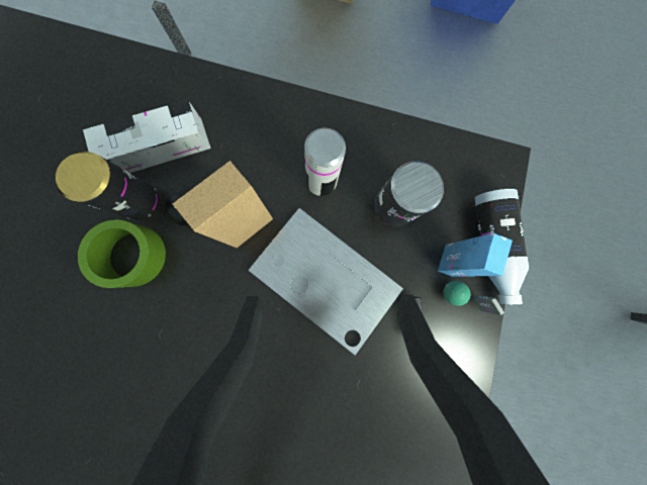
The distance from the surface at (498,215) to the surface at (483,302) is 141 millimetres.
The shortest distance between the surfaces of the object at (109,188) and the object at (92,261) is 8 millimetres.
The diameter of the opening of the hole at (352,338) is 26 millimetres.
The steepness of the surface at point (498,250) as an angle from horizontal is 0 deg.
